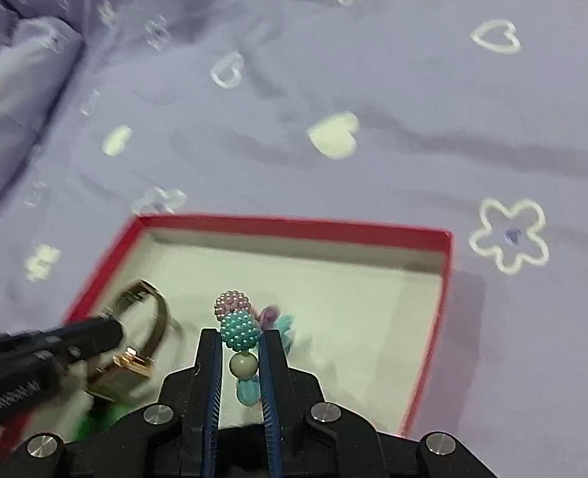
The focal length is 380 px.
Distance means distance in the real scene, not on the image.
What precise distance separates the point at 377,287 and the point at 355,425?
106mm

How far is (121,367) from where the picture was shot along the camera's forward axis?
16.3 cm

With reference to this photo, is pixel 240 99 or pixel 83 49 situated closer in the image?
pixel 240 99

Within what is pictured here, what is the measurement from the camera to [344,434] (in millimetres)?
76

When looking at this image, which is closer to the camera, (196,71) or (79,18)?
(196,71)

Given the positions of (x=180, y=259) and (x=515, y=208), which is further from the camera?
(x=180, y=259)

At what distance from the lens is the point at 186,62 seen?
0.37 meters

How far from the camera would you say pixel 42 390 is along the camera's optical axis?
0.370ft

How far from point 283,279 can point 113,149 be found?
26.6 centimetres

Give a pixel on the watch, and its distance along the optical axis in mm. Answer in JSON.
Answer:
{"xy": [129, 362], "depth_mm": 166}

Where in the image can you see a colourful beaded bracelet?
[240, 331]

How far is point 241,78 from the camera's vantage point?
12.55 inches

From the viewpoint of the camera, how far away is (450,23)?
23.6 cm

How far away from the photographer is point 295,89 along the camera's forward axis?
0.29 metres

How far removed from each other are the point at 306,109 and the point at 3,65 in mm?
518

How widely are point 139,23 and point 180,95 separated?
15.6cm

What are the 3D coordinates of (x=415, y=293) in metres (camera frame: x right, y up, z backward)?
(0.058, -0.025, -0.171)

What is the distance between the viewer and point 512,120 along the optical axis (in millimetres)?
190

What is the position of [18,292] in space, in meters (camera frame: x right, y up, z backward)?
(-0.261, -0.052, -0.293)
